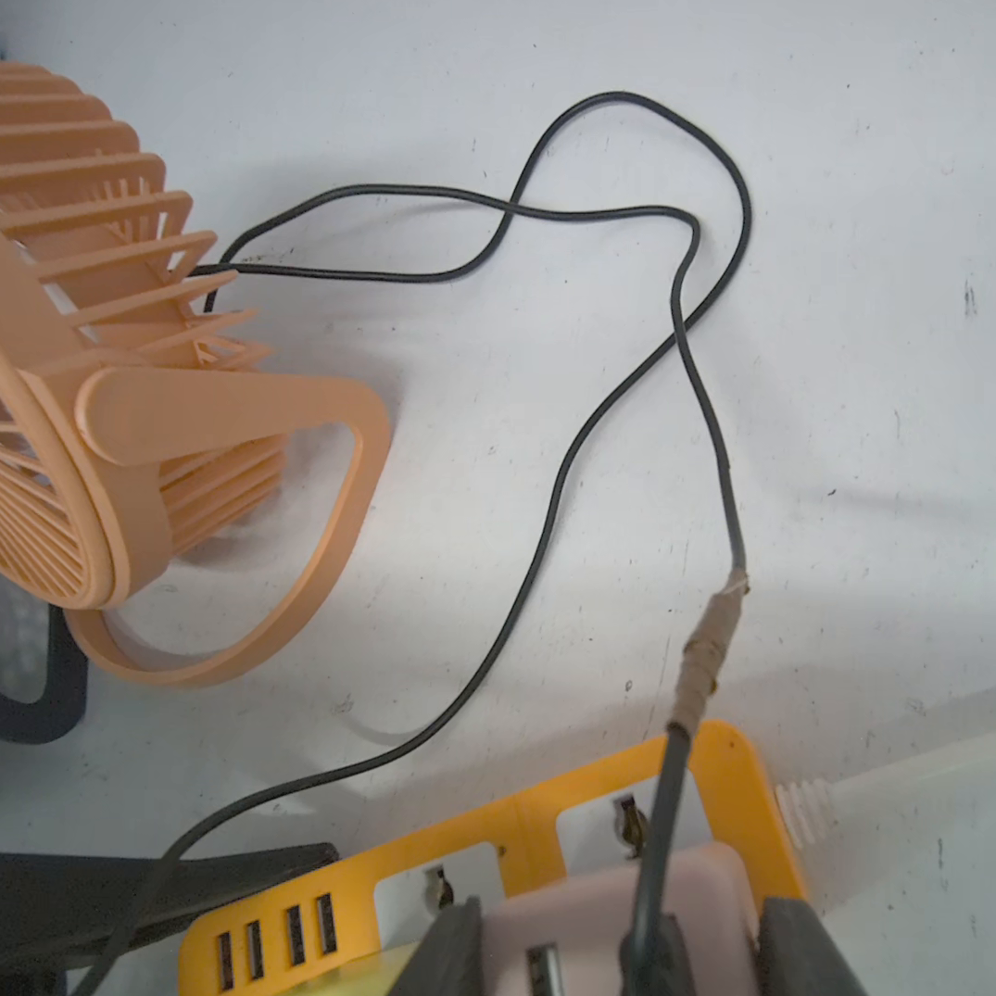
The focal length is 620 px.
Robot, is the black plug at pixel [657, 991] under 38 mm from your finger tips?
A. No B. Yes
B.

